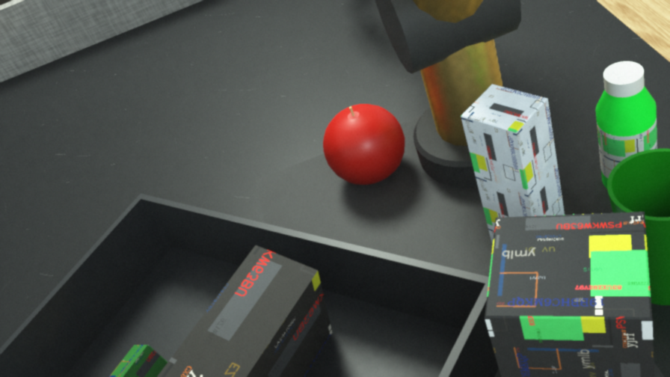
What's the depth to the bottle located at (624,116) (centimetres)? ~59.6cm
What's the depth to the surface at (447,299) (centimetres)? ~57.7cm
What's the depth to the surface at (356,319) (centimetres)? ~63.9cm
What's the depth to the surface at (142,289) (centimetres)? ~75.0cm
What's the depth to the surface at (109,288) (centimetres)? ~72.3cm
